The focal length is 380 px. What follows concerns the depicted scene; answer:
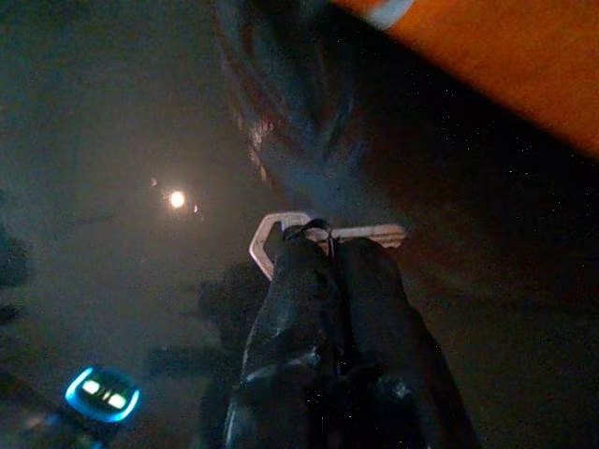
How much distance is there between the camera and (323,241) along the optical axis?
0.089 metres

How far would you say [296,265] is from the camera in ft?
0.235

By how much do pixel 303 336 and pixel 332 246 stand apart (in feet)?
0.095

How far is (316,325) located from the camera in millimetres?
63

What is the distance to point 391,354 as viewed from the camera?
6.1 cm

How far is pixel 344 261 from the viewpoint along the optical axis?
0.261 ft

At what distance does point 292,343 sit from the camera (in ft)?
0.200

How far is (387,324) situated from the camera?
0.214ft

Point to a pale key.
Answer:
(280, 230)

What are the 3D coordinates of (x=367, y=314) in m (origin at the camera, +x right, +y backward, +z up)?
(0.012, -0.067, -0.017)

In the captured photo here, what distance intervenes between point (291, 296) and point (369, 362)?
0.017 meters

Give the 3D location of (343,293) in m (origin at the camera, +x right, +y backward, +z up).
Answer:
(0.008, -0.071, -0.014)

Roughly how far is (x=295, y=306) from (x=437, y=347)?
25mm

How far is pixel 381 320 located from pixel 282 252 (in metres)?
0.025

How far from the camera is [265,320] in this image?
0.064m
